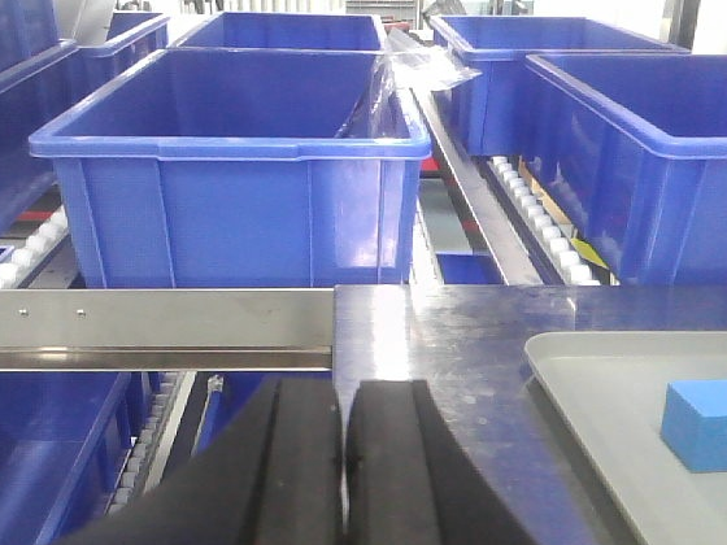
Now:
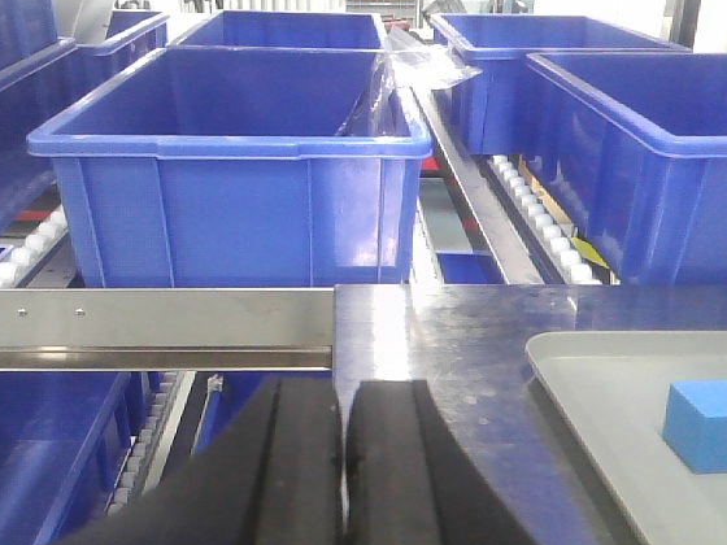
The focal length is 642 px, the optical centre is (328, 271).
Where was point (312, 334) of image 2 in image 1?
[312, 334]
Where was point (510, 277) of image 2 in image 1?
[510, 277]
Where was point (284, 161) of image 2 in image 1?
[285, 162]
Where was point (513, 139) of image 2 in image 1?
[512, 140]
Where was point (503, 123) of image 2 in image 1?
[502, 125]
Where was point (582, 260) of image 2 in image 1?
[581, 260]
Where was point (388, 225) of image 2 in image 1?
[388, 225]
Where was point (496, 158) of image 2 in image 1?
[496, 159]
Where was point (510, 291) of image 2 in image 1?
[510, 291]
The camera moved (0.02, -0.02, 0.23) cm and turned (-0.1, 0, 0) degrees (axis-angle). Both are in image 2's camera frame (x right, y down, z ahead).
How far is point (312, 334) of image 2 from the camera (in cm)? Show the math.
Match in image 1: (312, 334)
Lens distortion: small
Without the rotation = (312, 334) rotated by (0.1, 0, 0) degrees = (312, 333)
Shift in y = 333 - 334 = -1 px, too small to triangulate
Depth ~ 62.2 cm
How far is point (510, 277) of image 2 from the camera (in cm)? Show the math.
Match in image 1: (510, 277)
Lens distortion: small
Without the rotation = (510, 277) rotated by (0.1, 0, 0) degrees = (510, 276)
Shift in y = 276 - 277 = -1 px, too small to triangulate
Depth ~ 63.0 cm
